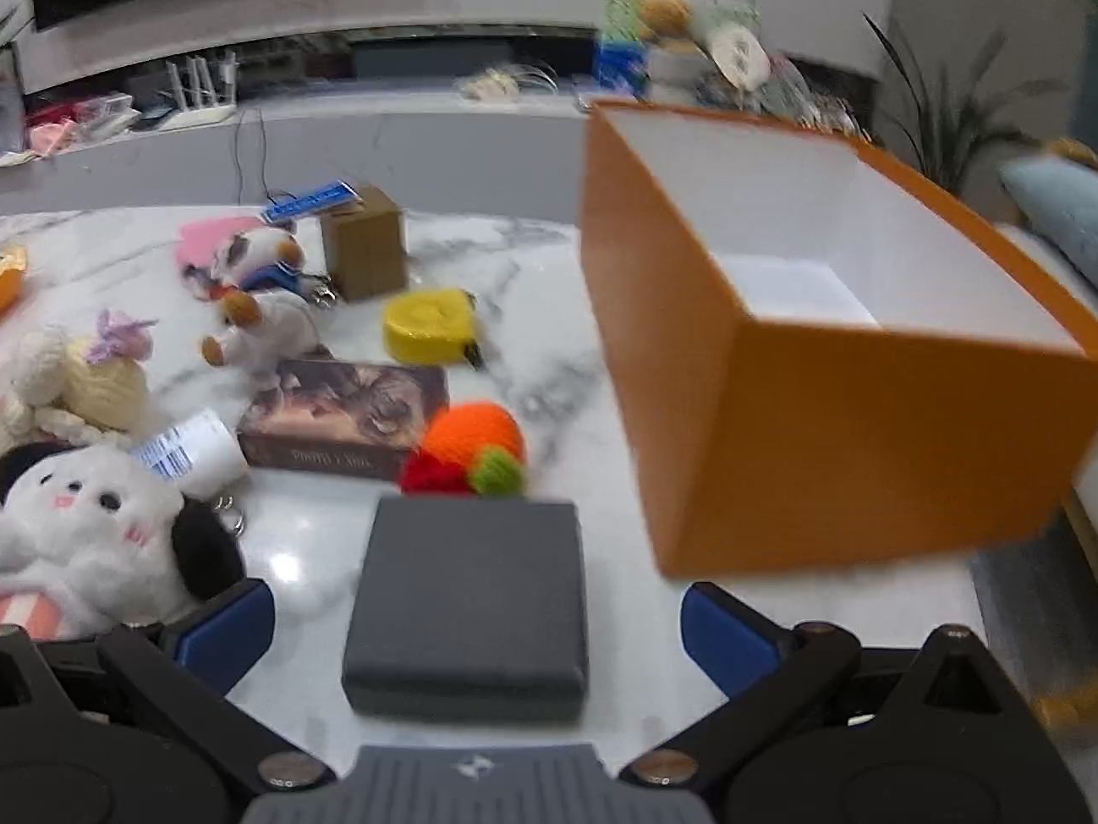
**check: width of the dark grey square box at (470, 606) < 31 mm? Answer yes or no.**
No

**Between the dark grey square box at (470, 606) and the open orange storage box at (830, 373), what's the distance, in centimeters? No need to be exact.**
12 cm

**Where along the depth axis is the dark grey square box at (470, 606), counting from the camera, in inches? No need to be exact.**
7 in

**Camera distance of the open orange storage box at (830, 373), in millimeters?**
160 mm

